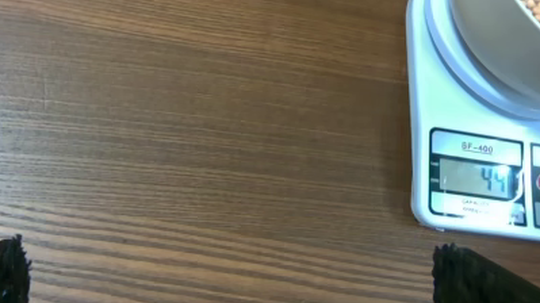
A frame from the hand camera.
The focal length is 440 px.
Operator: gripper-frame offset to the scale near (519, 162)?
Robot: 7.1 in to the right, 3.3 in down and 6.8 in forward
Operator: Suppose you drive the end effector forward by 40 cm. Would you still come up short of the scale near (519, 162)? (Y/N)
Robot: N
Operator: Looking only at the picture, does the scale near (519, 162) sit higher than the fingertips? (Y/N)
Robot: Y
